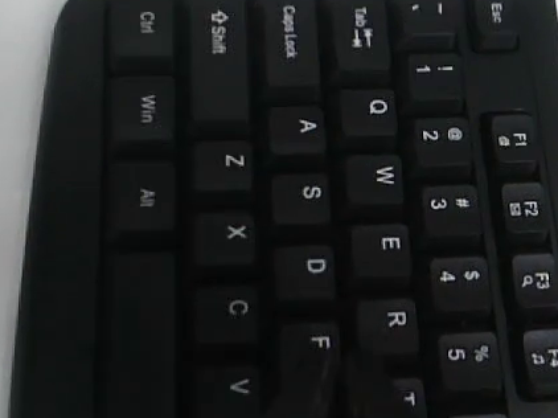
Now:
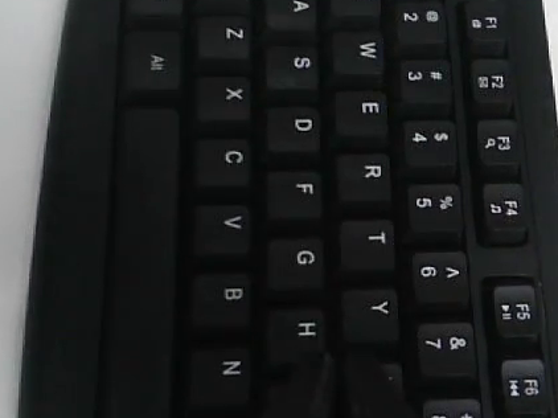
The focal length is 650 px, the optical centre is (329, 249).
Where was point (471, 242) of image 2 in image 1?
[509, 399]
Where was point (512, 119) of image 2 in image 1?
[547, 251]
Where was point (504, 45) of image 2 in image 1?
[534, 165]
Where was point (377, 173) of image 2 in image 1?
[400, 322]
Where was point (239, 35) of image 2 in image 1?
[240, 162]
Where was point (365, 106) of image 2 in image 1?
[384, 242]
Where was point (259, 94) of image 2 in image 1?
[264, 230]
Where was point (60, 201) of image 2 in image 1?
[37, 366]
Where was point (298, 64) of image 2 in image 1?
[306, 195]
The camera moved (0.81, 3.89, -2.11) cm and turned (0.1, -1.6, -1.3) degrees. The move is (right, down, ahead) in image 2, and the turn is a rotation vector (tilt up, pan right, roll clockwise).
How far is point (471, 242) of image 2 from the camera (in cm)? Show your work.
Match in image 1: (509, 399)
Lens distortion: small
Corrected for the turn = (509, 399) rotated by (-0.1, 1.6, 1.3) degrees = (525, 406)
Disparity in y = 406 - 242 = 164 px
Pixels from centre = 406 - 249 = 157 px
Depth = (focal length * move down - pixels from centre * move ahead) / disparity = (650 * 3.89 - 157 * (-2.11)) / 164 = (2528.5 - (-331.27)) / 164 = 2859.77 / 164 = 17.4 cm
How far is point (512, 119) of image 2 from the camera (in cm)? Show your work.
Match in image 1: (547, 251)
Lens distortion: small
Corrected for the turn = (547, 251) rotated by (-0.1, 1.6, 1.3) degrees = (567, 257)
Disparity in y = 257 - 119 = 138 px
Pixels from centre = 257 - 249 = 8 px
Depth = (focal length * move down - pixels from centre * move ahead) / disparity = (650 * 3.89 - 8 * (-2.11)) / 138 = (2528.5 - (-16.88)) / 138 = 2545.38 / 138 = 18.4 cm
